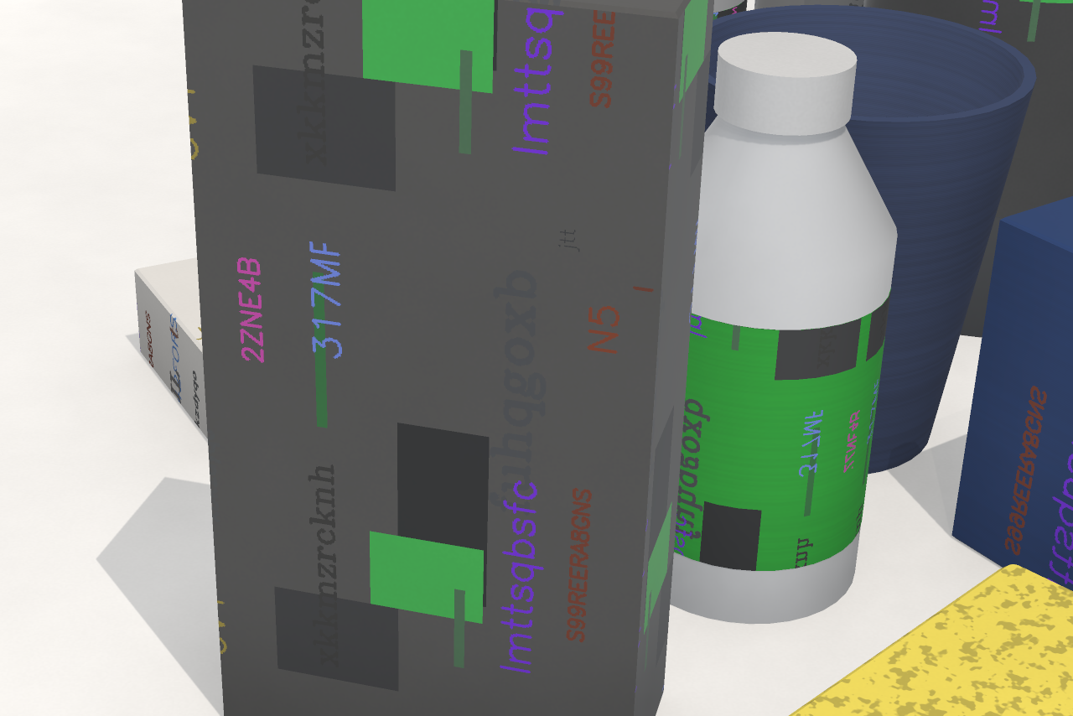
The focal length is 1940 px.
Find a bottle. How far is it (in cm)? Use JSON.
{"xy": [780, 338], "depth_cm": 42.1}
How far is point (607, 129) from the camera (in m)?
0.334
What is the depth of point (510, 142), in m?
0.340
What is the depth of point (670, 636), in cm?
45.1
